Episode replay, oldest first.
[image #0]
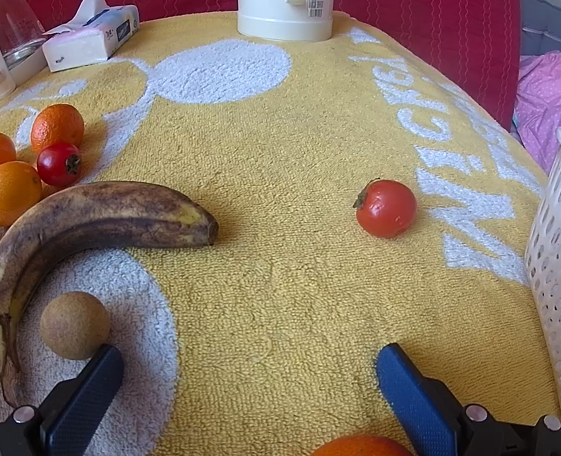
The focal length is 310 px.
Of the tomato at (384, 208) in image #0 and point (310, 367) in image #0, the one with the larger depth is the tomato at (384, 208) in image #0.
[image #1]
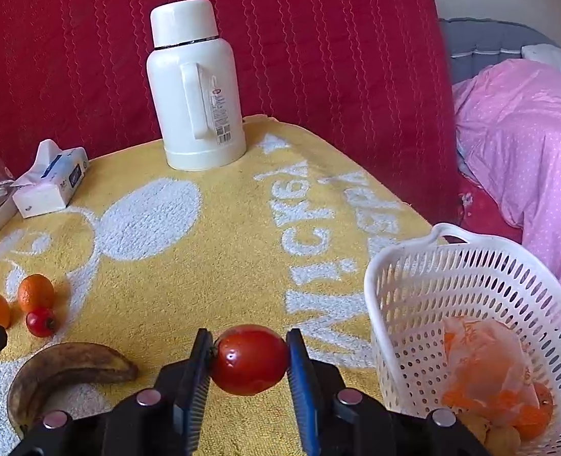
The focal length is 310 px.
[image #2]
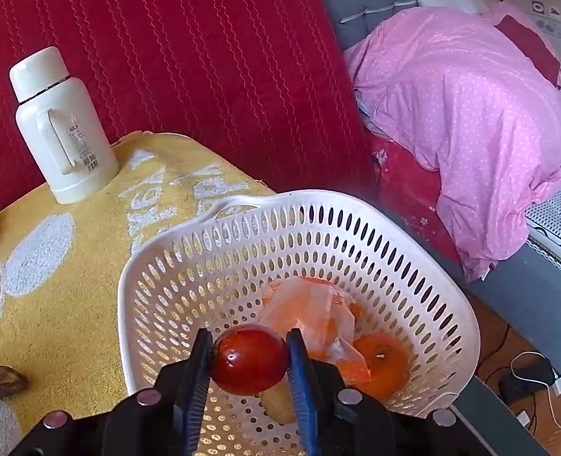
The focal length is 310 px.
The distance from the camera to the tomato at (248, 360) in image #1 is 9.8 centimetres.
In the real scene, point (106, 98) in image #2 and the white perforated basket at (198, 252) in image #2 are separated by 76.7 centimetres, point to point.
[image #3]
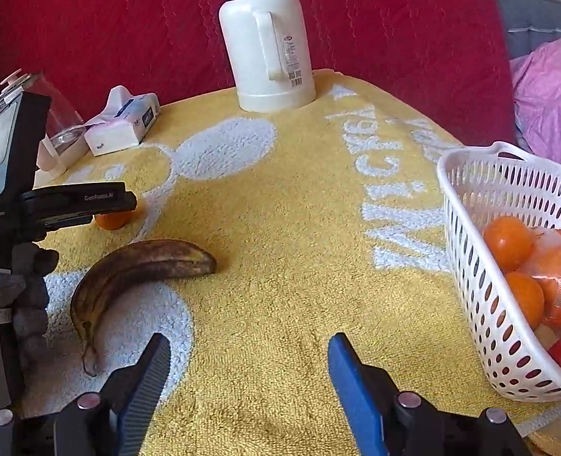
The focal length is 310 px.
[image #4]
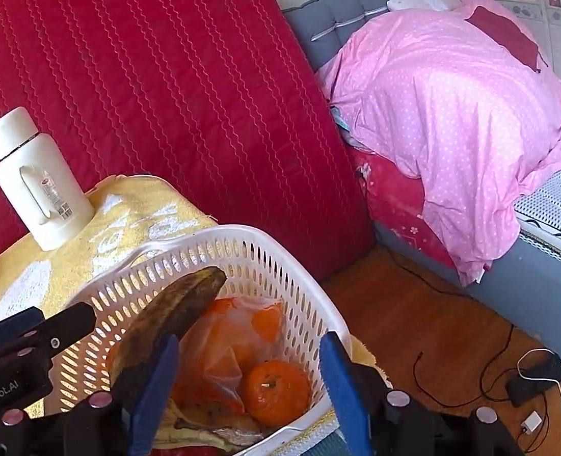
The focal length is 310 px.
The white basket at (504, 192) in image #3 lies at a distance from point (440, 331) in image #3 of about 11.2 centimetres.
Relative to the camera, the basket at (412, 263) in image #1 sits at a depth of 18.0 centimetres.
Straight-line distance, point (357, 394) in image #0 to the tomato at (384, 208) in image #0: 7.8 centimetres.
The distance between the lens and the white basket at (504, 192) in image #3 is 18.2 centimetres.
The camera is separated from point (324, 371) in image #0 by 10.3 centimetres.
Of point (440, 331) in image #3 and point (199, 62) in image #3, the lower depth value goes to point (440, 331) in image #3.
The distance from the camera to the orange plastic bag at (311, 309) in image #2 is 16.4 centimetres.
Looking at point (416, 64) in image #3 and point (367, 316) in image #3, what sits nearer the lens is point (367, 316) in image #3.
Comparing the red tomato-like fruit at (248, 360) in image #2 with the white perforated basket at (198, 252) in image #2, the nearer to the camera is the red tomato-like fruit.
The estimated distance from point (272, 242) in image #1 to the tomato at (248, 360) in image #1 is 19.8 centimetres.
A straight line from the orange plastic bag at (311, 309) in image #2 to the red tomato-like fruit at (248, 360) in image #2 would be 7.1 centimetres long.
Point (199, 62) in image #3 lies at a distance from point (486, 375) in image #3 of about 88.6 centimetres.
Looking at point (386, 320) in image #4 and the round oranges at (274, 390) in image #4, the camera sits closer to the round oranges at (274, 390) in image #4.
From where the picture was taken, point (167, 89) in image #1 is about 35.8 centimetres away.
